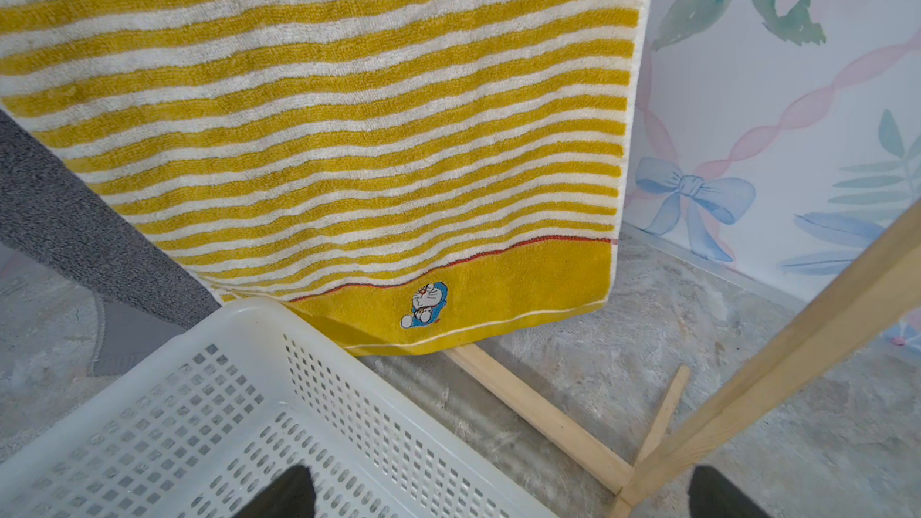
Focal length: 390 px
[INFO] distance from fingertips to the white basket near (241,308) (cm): 31.9
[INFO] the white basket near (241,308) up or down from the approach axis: down
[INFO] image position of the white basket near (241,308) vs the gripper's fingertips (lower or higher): higher
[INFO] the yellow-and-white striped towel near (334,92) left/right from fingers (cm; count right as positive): -9.9
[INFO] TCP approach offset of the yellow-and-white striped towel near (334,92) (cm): 17.5
